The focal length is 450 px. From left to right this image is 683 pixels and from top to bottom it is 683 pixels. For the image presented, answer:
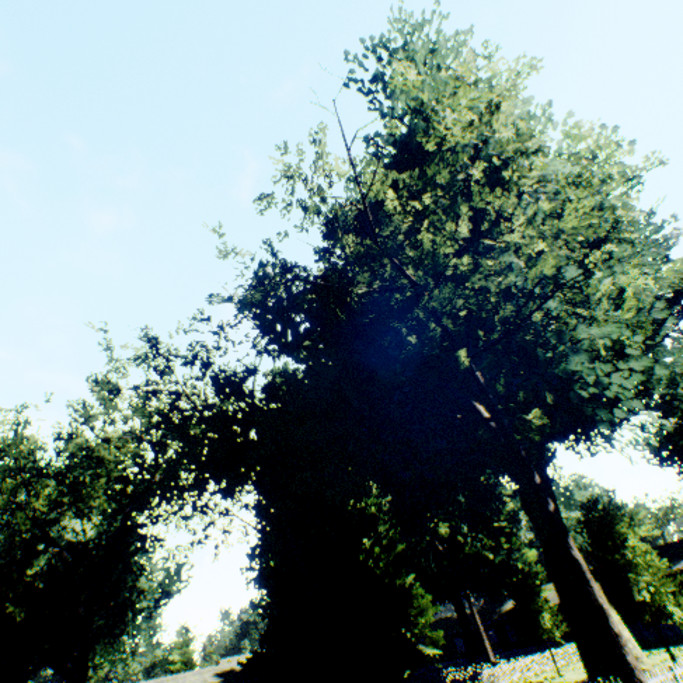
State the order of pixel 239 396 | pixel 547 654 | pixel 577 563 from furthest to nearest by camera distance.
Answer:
pixel 547 654, pixel 239 396, pixel 577 563

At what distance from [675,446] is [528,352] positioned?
134ft

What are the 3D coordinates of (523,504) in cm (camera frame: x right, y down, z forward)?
(1145, 1018, 2904)

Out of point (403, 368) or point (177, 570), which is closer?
point (403, 368)

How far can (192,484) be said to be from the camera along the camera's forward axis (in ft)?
80.0

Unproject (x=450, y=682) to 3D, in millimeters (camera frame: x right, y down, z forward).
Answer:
(8182, 25514, 35217)

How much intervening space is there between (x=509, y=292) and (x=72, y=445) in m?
27.2

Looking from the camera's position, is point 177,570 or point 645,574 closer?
point 645,574

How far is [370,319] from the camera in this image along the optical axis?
17.2 metres

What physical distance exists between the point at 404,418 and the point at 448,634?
5947 centimetres

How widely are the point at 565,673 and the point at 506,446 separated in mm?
30134

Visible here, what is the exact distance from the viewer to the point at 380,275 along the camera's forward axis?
14.9m

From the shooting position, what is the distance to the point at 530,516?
2862cm

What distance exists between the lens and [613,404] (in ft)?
80.1

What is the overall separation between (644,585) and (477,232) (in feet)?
59.0

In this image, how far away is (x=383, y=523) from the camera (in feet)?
181

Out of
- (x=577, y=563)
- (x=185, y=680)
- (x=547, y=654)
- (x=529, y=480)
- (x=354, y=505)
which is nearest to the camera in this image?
(x=577, y=563)

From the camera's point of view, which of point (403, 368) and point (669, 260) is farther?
point (669, 260)

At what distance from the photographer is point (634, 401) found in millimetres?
18743

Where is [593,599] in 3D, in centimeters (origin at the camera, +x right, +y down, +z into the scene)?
(689, 702, 1278)

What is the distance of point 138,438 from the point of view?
21980mm

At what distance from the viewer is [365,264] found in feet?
51.3

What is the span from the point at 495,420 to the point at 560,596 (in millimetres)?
18058
